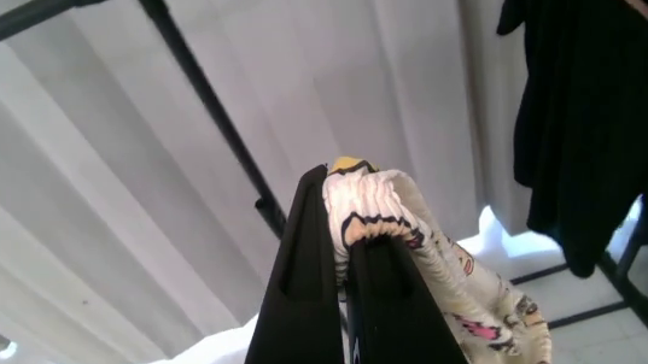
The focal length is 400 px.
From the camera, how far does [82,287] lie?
1.12 metres

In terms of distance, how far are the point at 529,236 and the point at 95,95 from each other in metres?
1.24

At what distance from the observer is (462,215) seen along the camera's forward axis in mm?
1153

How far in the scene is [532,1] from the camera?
1.850 feet

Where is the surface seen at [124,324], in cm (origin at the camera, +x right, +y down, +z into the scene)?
(-67.7, 48.7, 127.7)

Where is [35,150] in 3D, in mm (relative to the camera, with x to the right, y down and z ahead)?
(-640, -72, 824)

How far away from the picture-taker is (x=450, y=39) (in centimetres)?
81.2

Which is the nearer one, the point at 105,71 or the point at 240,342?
the point at 105,71

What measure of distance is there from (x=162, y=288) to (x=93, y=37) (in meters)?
0.81

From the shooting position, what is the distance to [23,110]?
75.9 centimetres

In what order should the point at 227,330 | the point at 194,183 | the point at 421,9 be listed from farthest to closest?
the point at 227,330 → the point at 194,183 → the point at 421,9

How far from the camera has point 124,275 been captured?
1.14 m

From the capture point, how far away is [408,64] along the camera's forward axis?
836mm

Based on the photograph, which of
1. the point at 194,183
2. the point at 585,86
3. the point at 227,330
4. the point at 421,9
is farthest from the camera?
the point at 227,330

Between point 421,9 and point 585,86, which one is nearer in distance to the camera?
point 585,86

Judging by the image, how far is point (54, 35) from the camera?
68.5 cm

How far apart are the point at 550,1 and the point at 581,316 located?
0.87 metres

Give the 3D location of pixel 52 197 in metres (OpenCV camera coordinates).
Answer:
(-0.662, 0.037, 0.908)

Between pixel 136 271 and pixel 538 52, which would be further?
pixel 136 271

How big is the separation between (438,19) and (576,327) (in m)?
0.86

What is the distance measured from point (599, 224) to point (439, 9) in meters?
0.49

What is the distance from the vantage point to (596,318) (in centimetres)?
105.1

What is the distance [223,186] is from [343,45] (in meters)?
0.47
